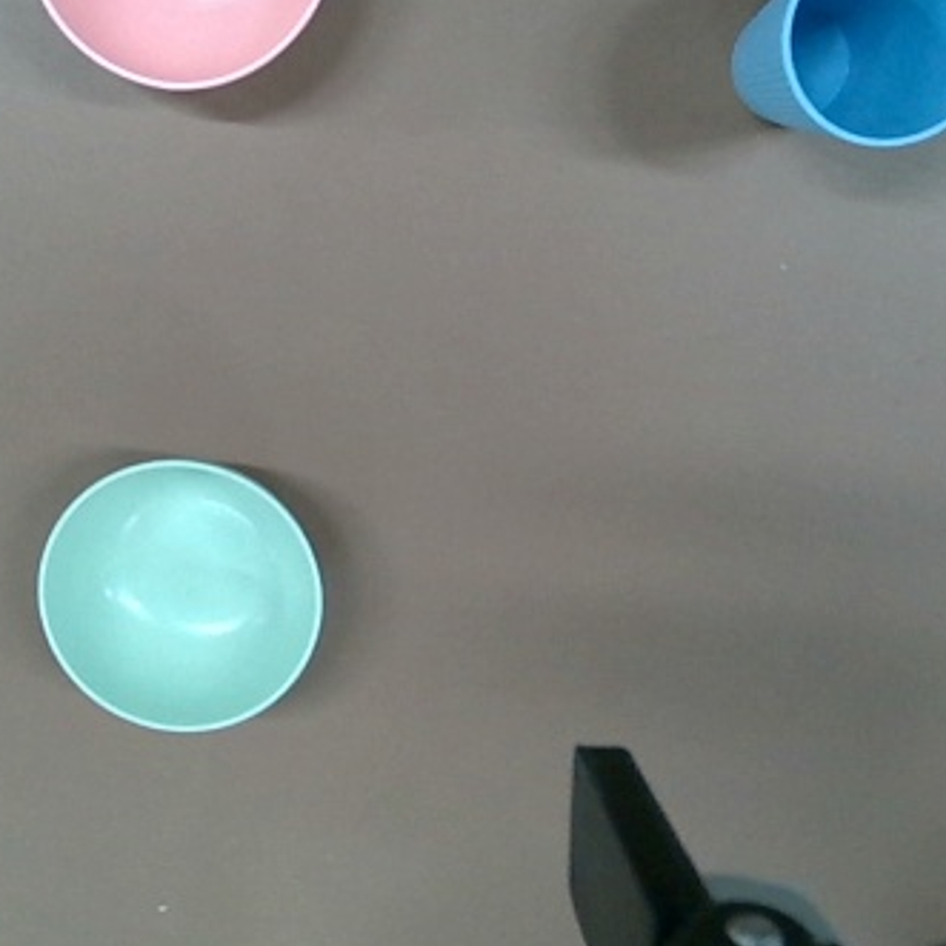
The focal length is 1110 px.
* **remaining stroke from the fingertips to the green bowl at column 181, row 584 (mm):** 405
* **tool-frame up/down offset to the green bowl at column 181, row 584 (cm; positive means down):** 10.1
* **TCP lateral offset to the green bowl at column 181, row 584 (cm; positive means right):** -6.3
